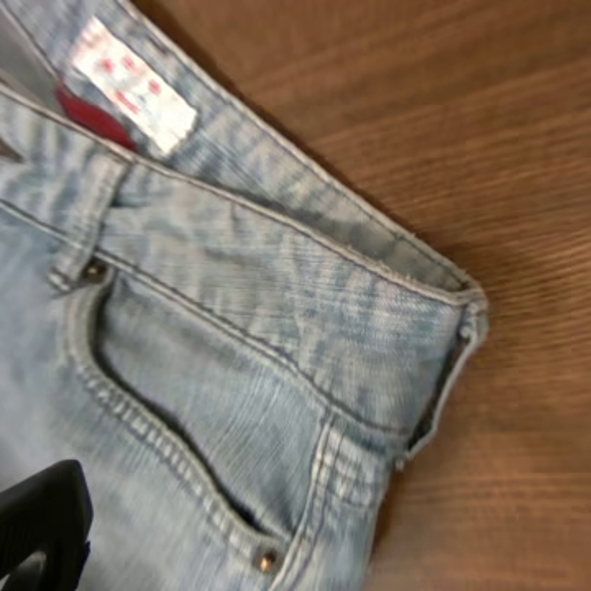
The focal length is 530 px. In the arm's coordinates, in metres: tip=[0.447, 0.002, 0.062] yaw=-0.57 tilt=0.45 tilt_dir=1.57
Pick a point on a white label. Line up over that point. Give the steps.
White label: at (104, 59)
Spot straight below the gripper: (412, 403)
Gap right in the image ≈ -0.107 m
Gap up in the image ≈ 0.110 m
Image right, in the arm's axes = (cos(yaw), sin(yaw)) = (cos(-0.57), sin(-0.57)) = (0.842, -0.540)
Image up, in the arm's axes = (-sin(yaw), cos(yaw)) = (0.540, 0.842)
Move = gap right * image right + gap up * image up = -0.107 * (0.842, -0.540) + 0.110 * (0.540, 0.842) = (-0.031, 0.150) m
Goal = tip + move = (0.447, 0.002) + (-0.031, 0.150) = (0.416, 0.152) m
Length of the move = sqrt((-0.031)^2 + 0.150^2) = 0.153 m
Already lined up (within 0.02 m)? 0.153 >= 0.02, so no
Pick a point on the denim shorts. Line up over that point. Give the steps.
Denim shorts: at (148, 309)
Spot straight below the gripper: (412, 403)
Gap right in the image ≈ -0.093 m
Gap up in the image ≈ 0.025 m
Image right, in the arm's axes = (cos(yaw), sin(yaw)) = (cos(-0.57), sin(-0.57)) = (0.842, -0.540)
Image up, in the arm's axes = (-sin(yaw), cos(yaw)) = (0.540, 0.842)
Move = gap right * image right + gap up * image up = -0.093 * (0.842, -0.540) + 0.025 * (0.540, 0.842) = (-0.065, 0.071) m
Goal = tip + move = (0.447, 0.002) + (-0.065, 0.071) = (0.382, 0.073) m
Length of the move = sqrt((-0.065)^2 + 0.071^2) = 0.096 m
Already lined up (within 0.02 m)? 0.096 >= 0.02, so no
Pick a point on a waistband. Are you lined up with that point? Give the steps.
Waistband: at (224, 219)
Spot straight below the gripper: (412, 403)
Gap right in the image ≈ -0.061 m
Gap up in the image ≈ 0.055 m
Image right, in the arm's axes = (cos(yaw), sin(yaw)) = (cos(-0.57), sin(-0.57)) = (0.842, -0.540)
Image up, in the arm's axes = (-sin(yaw), cos(yaw)) = (0.540, 0.842)
Move = gap right * image right + gap up * image up = -0.061 * (0.842, -0.540) + 0.055 * (0.540, 0.842) = (-0.022, 0.079) m
Goal = tip + move = (0.447, 0.002) + (-0.022, 0.079) = (0.425, 0.081) m
Length of the move = sqrt((-0.022)^2 + 0.079^2) = 0.082 m
Lined up (within 0.02 m)? 0.082 >= 0.02, so no
